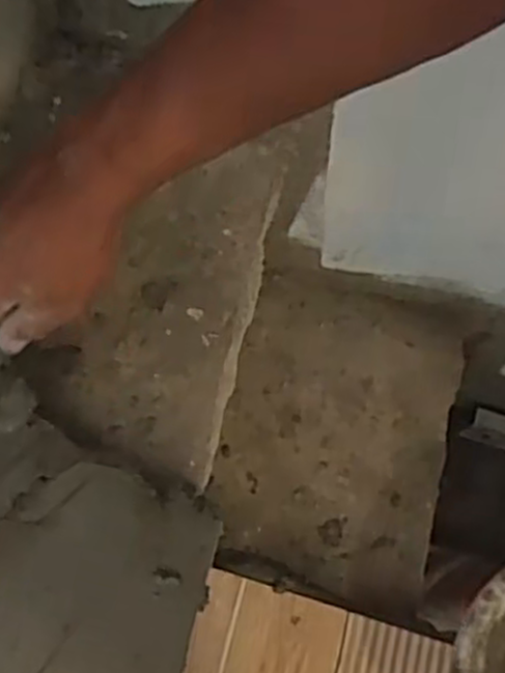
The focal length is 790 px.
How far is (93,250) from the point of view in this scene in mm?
417

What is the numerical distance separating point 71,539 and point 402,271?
49.0cm

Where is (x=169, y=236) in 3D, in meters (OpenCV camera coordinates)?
(-0.068, -0.079, 0.633)

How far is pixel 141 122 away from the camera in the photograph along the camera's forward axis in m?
0.376

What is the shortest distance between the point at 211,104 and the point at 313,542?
1.819 feet

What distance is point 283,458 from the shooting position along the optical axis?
842mm

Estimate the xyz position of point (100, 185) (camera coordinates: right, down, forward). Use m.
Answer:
(-0.077, -0.076, 0.392)

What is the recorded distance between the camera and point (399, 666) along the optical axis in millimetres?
740

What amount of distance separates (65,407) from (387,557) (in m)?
0.400

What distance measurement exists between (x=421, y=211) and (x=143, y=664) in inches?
18.24

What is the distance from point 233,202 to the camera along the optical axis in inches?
25.79

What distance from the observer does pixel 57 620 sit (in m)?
0.483

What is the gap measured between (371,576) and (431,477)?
5.09 inches

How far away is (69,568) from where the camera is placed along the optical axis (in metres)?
0.497

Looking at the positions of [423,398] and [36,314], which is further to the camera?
[423,398]

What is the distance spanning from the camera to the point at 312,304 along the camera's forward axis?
3.017 feet

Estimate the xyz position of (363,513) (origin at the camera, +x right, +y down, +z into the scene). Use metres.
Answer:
(0.109, 0.182, 0.832)

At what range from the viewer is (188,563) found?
1.696 feet

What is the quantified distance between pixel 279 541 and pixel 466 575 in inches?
13.45
